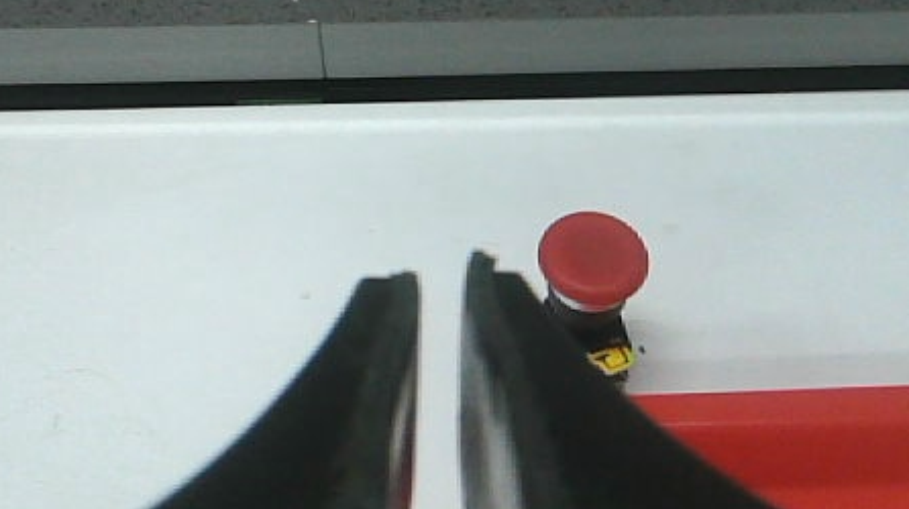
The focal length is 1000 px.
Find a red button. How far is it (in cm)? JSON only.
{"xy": [594, 263], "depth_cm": 34.5}
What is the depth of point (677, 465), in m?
0.076
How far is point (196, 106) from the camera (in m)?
0.511
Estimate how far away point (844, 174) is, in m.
0.469
